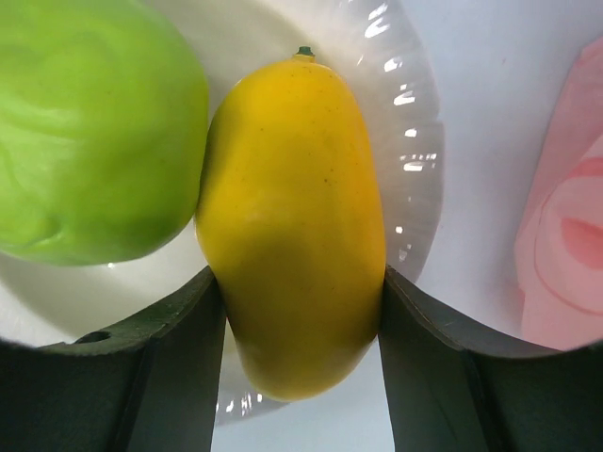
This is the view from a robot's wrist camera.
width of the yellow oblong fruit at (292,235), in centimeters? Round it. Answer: Approximately 6 cm
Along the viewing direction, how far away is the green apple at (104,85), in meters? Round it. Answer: Approximately 0.08 m
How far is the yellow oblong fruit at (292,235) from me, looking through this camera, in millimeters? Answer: Approximately 107 mm
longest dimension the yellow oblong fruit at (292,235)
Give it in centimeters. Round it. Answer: Approximately 11 cm
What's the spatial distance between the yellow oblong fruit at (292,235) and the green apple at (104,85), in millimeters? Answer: Approximately 58 mm
